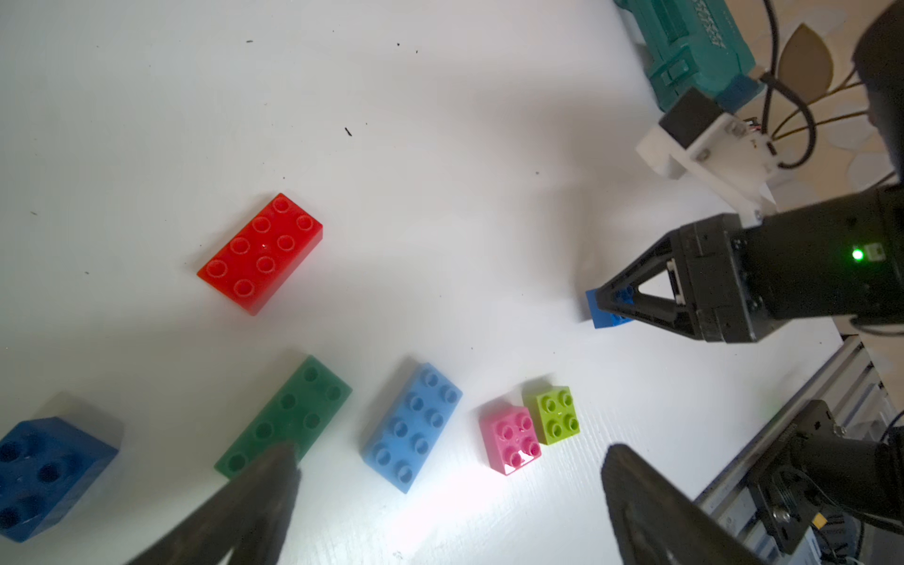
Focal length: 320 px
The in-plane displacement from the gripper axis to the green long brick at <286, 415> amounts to 9 cm left and 4 cm down.
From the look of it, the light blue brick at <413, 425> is 19 cm from the camera.
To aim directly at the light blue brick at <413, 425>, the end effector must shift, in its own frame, down.
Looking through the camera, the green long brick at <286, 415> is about 16 cm away.
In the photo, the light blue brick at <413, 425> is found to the left of the gripper.
